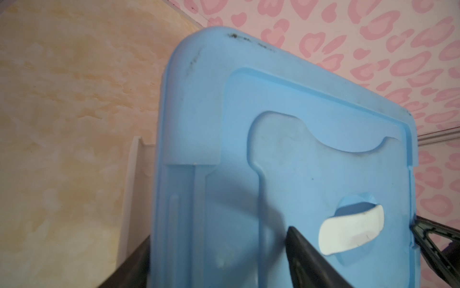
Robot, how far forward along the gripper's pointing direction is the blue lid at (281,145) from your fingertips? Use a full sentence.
Moving straight along its axis, the tool tip reaches the level of the blue lid at (281,145) after 2.9 centimeters.

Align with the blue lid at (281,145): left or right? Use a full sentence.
To bring the tool in line with the blue lid at (281,145), nudge it right.

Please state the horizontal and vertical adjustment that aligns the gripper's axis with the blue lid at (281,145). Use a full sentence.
The sideways and vertical offset from the gripper's axis to the blue lid at (281,145) is 3.8 centimeters right and 4.1 centimeters up.

